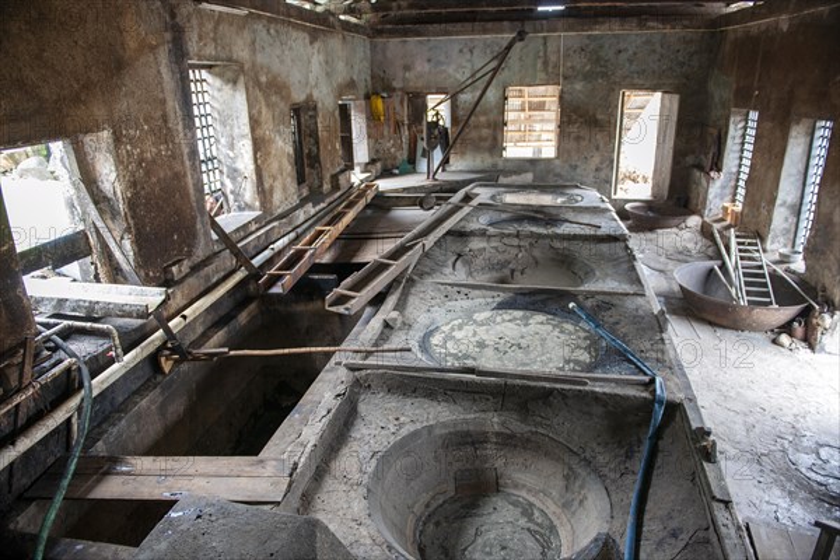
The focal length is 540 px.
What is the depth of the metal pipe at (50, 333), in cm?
426.6
